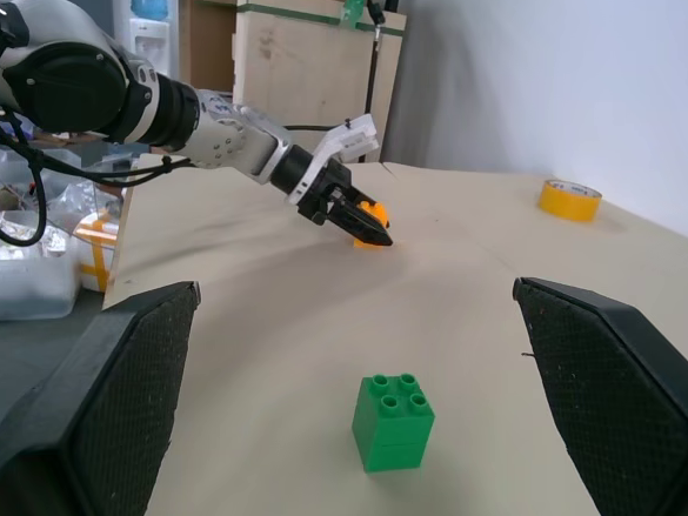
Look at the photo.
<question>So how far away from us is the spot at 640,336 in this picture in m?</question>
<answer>The camera is 0.070 m from the spot at 640,336.</answer>
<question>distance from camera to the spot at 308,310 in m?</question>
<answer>It's about 0.385 m away.</answer>
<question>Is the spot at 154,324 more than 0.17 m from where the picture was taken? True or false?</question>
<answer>False</answer>
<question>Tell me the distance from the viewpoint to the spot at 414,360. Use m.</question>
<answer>0.341 m or so.</answer>
